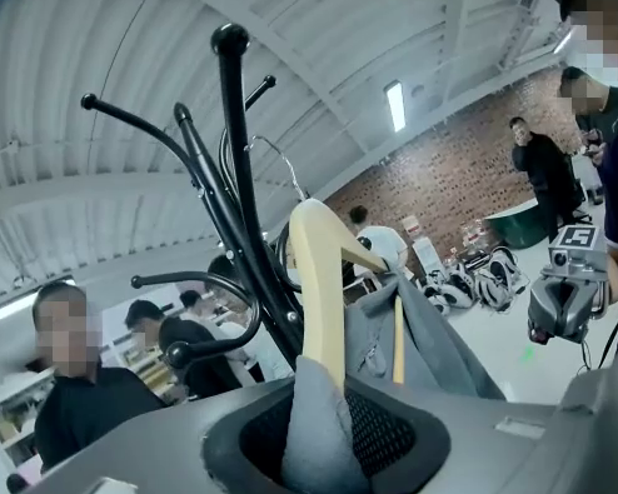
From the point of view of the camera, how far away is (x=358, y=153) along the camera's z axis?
316.1 cm

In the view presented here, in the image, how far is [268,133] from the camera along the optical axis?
6.292 ft

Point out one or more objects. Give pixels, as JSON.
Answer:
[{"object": "wooden hanger", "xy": [317, 299]}]

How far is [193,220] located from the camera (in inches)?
100.34

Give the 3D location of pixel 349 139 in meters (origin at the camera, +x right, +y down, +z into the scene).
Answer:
(0.601, -1.637, 2.664)

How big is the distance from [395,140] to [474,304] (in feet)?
9.048

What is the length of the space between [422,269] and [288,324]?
11.214ft

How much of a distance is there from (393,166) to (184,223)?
3413 mm

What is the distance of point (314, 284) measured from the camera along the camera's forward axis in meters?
0.104

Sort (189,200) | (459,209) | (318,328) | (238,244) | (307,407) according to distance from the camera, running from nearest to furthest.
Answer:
(307,407)
(318,328)
(238,244)
(189,200)
(459,209)

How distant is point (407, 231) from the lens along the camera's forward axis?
304.7 centimetres

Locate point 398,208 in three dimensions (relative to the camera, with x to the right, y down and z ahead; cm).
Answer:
(153.6, -69.6, 308.1)

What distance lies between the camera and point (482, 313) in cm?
141.0

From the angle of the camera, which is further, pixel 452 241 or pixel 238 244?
pixel 452 241

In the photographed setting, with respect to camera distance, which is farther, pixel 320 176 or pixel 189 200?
pixel 320 176

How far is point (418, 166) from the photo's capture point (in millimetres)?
2785

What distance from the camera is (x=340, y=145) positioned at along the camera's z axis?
107.68 inches

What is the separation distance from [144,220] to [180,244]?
1.049 metres
